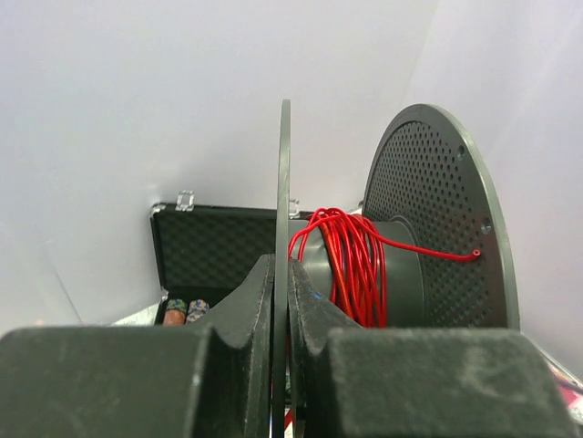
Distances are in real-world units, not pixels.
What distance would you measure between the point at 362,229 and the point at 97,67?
1.420 ft

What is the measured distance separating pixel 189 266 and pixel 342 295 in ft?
1.921

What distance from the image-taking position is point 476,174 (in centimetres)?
12.0

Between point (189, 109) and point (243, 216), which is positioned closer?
point (189, 109)

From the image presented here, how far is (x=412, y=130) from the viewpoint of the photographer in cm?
17.2

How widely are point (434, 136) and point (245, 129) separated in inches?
20.44

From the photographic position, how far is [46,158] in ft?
1.527

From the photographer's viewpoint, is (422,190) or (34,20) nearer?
(422,190)

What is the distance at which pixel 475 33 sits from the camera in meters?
0.680

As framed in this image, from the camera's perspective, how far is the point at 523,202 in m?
0.719

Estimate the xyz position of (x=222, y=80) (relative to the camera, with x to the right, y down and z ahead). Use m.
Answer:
(-0.095, -0.218, 0.550)

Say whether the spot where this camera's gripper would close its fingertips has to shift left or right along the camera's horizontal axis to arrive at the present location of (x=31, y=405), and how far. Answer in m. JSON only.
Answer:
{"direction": "left", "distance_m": 0.020}

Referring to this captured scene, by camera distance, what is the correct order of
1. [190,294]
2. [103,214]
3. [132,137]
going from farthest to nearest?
1. [190,294]
2. [103,214]
3. [132,137]

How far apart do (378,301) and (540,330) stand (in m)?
0.850

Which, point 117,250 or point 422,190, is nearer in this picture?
point 422,190

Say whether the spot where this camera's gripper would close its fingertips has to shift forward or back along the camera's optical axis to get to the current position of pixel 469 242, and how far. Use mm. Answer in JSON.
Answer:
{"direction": "back", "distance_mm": 26}

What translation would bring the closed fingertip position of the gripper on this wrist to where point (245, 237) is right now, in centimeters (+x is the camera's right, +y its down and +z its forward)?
(-7.0, 1.0, 50.5)

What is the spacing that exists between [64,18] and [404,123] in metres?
0.412

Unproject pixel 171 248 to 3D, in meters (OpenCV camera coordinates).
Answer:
(-0.208, 0.049, 0.661)

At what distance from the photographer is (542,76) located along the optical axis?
61.9 centimetres

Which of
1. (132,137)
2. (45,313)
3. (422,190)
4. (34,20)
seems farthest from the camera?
(45,313)

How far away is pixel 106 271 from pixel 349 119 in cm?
58.0

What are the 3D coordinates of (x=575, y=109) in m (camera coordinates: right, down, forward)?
(0.494, -0.190, 0.600)

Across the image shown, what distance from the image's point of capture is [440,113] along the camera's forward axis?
14.5 centimetres

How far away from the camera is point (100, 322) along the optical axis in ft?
2.342

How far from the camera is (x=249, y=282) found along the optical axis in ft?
0.363

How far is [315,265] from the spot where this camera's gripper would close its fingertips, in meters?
0.015
